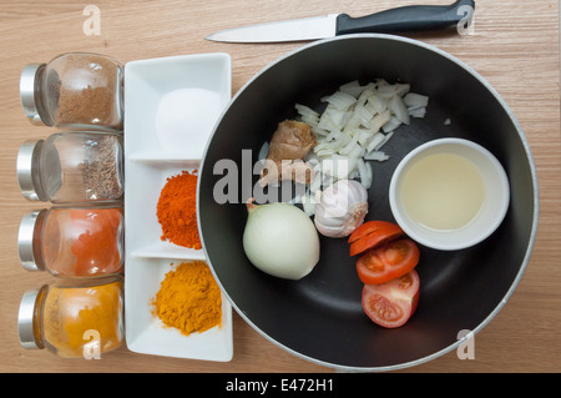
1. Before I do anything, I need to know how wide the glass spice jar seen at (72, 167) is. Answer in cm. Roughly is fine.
roughly 6 centimeters
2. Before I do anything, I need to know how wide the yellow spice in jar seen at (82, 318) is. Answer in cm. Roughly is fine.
roughly 6 centimeters
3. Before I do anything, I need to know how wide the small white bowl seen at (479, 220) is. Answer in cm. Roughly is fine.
roughly 9 centimeters
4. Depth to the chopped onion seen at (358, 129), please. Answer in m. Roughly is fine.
The depth is 0.42 meters.
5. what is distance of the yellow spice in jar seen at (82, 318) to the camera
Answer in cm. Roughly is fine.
It's about 42 centimeters away.
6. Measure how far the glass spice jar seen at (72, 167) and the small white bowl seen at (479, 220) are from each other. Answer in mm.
Looks like 334 millimeters.
